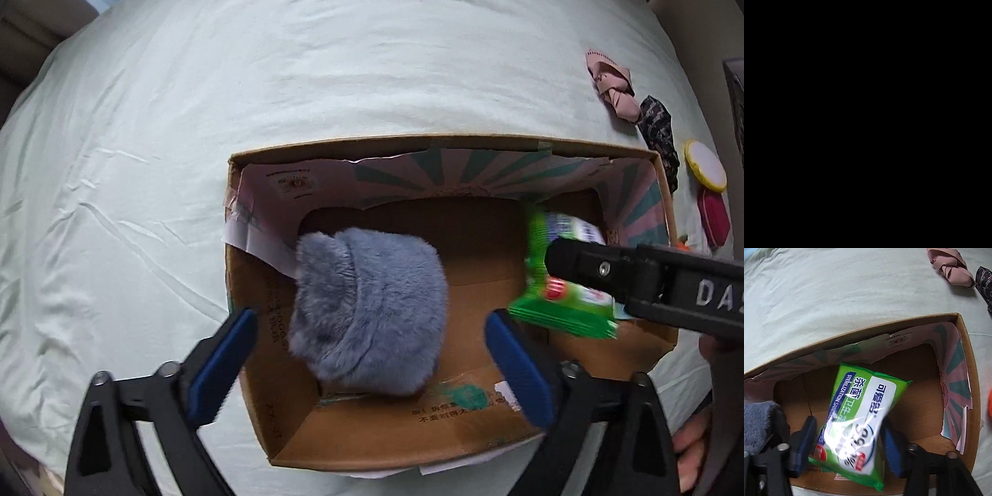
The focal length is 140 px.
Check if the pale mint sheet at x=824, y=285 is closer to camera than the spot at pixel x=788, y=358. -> no
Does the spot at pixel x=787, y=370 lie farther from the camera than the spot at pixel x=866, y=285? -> no
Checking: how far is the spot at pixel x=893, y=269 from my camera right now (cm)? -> 19.0
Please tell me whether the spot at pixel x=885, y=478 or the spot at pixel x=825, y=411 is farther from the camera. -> spot at pixel x=825, y=411
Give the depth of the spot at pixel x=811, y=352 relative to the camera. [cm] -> 12.3
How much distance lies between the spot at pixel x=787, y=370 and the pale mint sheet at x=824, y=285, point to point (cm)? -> 16.9
